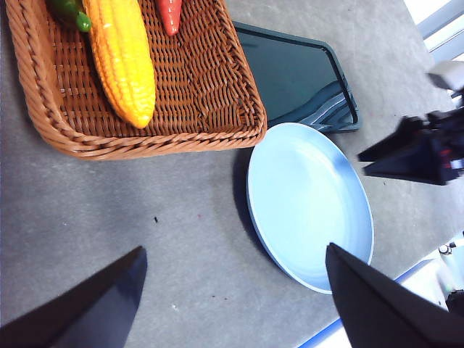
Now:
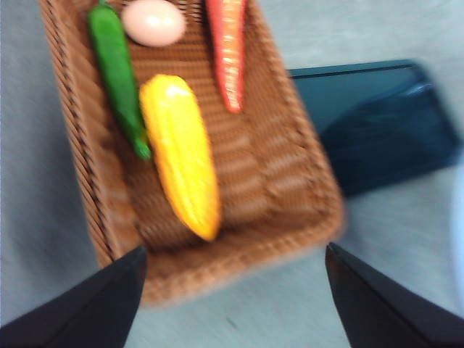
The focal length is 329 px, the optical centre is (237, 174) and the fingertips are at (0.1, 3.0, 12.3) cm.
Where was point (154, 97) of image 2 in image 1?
out of view
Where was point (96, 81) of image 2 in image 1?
out of view
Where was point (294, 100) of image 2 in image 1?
[231, 28]
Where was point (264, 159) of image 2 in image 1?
[199, 80]
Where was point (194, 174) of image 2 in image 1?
[134, 61]
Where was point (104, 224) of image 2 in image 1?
[38, 73]
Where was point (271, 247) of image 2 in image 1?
[206, 140]
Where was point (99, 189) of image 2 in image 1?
[35, 42]
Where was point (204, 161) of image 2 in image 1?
[145, 53]
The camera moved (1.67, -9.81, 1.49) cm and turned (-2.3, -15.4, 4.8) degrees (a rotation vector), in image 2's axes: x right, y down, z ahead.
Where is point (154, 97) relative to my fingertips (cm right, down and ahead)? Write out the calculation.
In image 1: out of view, so can't triangulate
Depth ~ 27.1 cm
Right of the camera = (x - centre x) * depth / focal length = (154 - 237) * 27.1 / 329 = -6.8 cm
Down from the camera = (y - centre y) * depth / focal length = (97 - 174) * 27.1 / 329 = -6.3 cm
From the fingertips = (right, down, depth) - fingertips = (-6.8, -6.3, 27.1) - (0.1, 3.0, 12.3) = (-6.9, -9.3, 14.8) cm
Would the fingertips close on that exact spot? no
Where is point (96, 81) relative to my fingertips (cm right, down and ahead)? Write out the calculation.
In image 1: out of view, so can't triangulate
Depth ~ 29.1 cm
Right of the camera = (x - centre x) * depth / focal length = (96 - 237) * 29.1 / 329 = -12.5 cm
Down from the camera = (y - centre y) * depth / focal length = (81 - 174) * 29.1 / 329 = -8.2 cm
From the fingertips = (right, down, depth) - fingertips = (-12.5, -8.2, 29.1) - (0.1, 3.0, 12.3) = (-12.6, -11.2, 16.8) cm
Would the fingertips close on that exact spot? no
